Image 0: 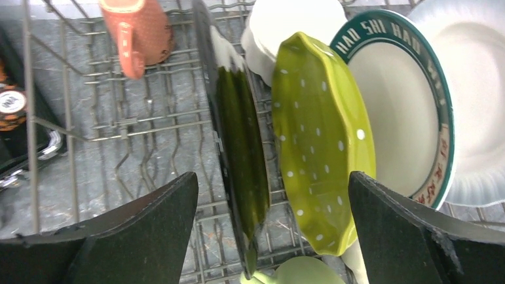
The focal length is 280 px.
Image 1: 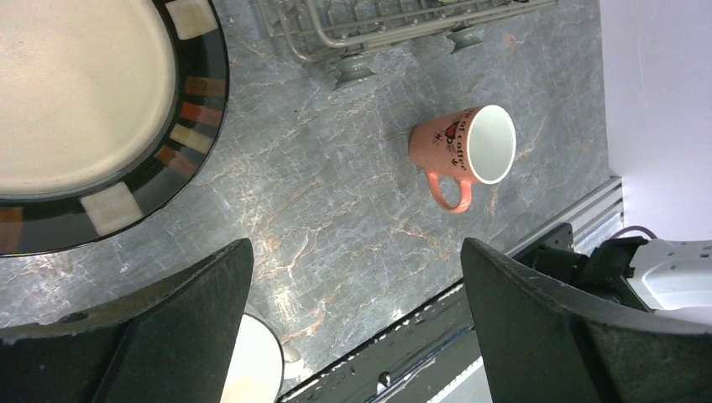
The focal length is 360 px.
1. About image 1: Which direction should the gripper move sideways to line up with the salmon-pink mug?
right
